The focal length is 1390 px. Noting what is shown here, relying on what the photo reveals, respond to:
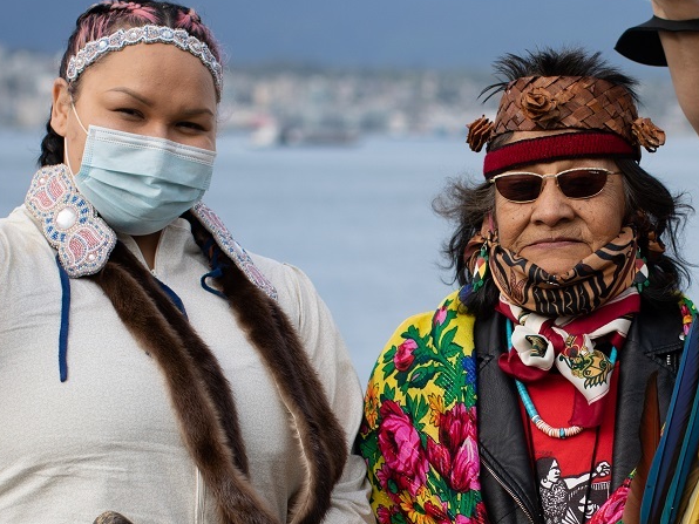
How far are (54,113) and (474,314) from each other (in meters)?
0.75

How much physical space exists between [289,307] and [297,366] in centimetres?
14

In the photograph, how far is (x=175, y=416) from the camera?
2100 millimetres

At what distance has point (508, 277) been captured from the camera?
88.7 inches

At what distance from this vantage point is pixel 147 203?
220 cm

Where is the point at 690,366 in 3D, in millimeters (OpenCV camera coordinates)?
(507, 154, 2038)

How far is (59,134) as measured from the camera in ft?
7.66

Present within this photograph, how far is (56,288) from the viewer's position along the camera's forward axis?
7.09 feet

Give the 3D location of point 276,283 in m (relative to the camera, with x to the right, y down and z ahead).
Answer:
(-0.12, 0.04, 2.39)

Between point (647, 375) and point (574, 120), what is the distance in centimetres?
44

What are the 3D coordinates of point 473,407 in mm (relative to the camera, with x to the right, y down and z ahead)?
(200, 236, 2262)

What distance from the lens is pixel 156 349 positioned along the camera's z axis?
2.13 meters

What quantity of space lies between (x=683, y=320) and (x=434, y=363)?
0.42 meters

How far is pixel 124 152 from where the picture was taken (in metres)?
2.18

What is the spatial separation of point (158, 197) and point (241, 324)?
24cm

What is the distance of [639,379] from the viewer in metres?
2.20

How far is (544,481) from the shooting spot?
7.31ft

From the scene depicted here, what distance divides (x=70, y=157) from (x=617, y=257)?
0.87 m
